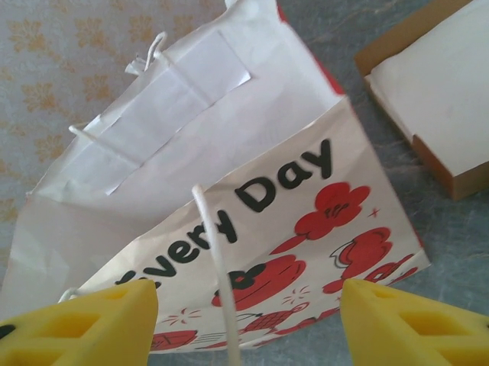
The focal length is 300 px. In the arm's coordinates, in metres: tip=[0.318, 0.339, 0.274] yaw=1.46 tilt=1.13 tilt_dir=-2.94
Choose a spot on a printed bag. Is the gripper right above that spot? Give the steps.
Printed bag: at (290, 205)
Where the gripper would land: (396, 346)
Offset right in the picture ~ 0.007 m (as if seen from straight overhead; perspective puts the point's pixel left of the landing spot)
Offset up in the picture ~ 0.040 m
Picture right, in the arm's axes = (cos(yaw), sin(yaw)) = (cos(1.46), sin(1.46)) = (0.111, 0.994)
Picture up, in the arm's axes = (-sin(yaw), cos(yaw)) = (-0.994, 0.111)
Move = offset right * picture right + offset up * picture up = 0.007 * (0.111, 0.994) + 0.040 * (-0.994, 0.111) = (-0.039, 0.011) m
Goal = tip + move = (0.318, 0.339) + (-0.039, 0.011) = (0.279, 0.350) m
Distance to move = sqrt((-0.039)**2 + 0.011**2) = 0.041 m
Lined up (within 0.02 m)? 0.041 >= 0.02, so no
